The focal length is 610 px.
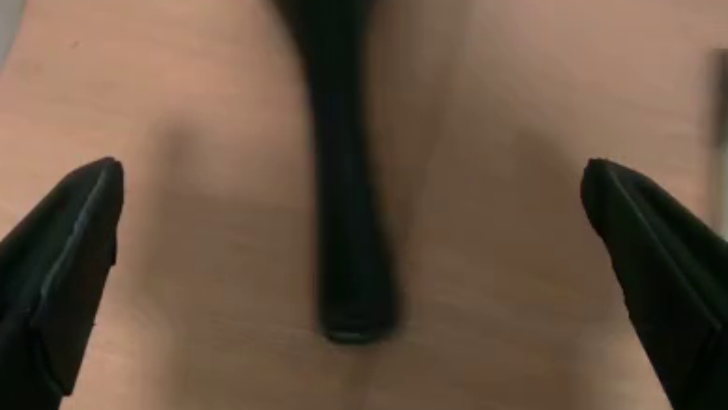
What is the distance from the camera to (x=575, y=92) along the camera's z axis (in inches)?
7.32

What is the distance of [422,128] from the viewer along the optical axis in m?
0.18

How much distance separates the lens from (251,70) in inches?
7.57

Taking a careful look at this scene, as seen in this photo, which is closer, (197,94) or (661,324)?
(661,324)

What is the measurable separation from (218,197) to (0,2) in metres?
0.11

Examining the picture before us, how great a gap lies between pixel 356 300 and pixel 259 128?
6.5cm

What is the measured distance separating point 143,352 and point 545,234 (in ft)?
0.36

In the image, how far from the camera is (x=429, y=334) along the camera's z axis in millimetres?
156

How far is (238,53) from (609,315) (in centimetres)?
13.3

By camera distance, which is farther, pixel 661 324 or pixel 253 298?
pixel 253 298

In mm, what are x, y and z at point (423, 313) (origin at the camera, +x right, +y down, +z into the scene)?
(15, 28, 158)

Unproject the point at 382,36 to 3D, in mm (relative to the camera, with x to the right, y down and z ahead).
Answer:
(6, -53, 193)

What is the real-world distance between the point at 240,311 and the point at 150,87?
0.08 meters

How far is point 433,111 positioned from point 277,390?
90mm

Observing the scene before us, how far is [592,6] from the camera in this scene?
20.0cm

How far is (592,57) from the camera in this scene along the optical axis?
0.629 ft

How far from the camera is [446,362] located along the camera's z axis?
153 mm

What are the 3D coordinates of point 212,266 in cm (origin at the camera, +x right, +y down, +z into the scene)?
(-4.1, 1.7, 16.3)

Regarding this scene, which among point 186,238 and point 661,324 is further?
point 186,238

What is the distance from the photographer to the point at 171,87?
18.9 cm

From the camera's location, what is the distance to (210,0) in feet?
0.67
